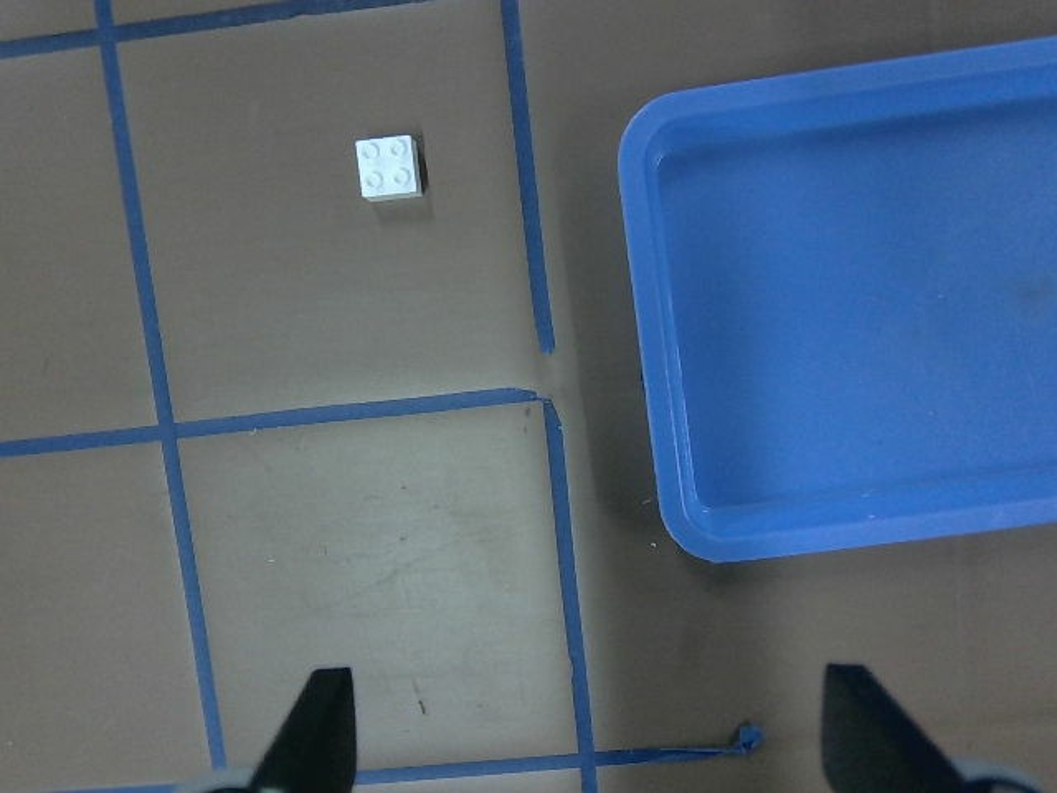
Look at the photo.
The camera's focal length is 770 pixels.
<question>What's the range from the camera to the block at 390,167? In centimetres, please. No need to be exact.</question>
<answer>The depth is 44 centimetres.</answer>
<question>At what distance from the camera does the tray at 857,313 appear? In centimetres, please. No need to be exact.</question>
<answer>I'd estimate 46 centimetres.</answer>
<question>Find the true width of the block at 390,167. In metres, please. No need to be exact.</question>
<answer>It's about 0.04 metres across.</answer>
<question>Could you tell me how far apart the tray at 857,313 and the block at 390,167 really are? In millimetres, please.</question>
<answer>The distance is about 288 millimetres.</answer>
